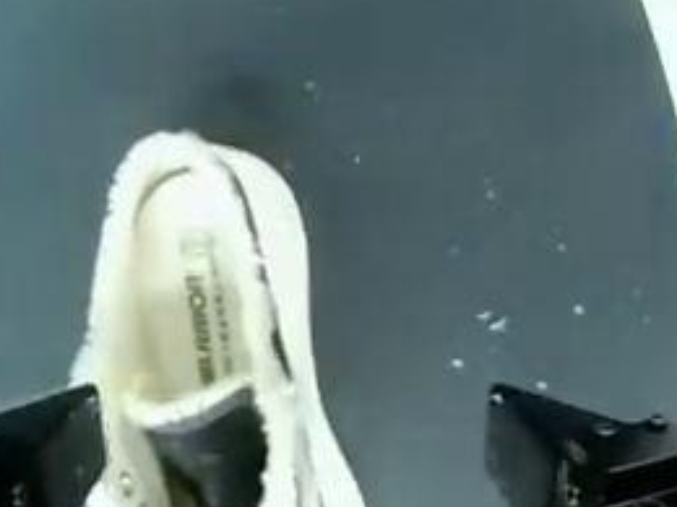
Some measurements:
**Question:** What's the z-distance of pixel (326, 11) from the camera?
**Answer:** 0.239 m.

**Question:** Does the gap between the lens and pixel (37, 266) exceed 0.6 m? (Y/N)
**Answer:** N.

**Question:** What distance separates pixel (425, 167) from the camera?
**Answer:** 0.235 m.

**Question:** I want to know how far pixel (147, 237) is from the camera.
**Answer:** 0.223 m.

**Question:** What's the distance to pixel (621, 68) from the camera position?
**Answer:** 0.216 m.

**Question:** Give me the depth of pixel (519, 224).
**Answer:** 0.229 m.

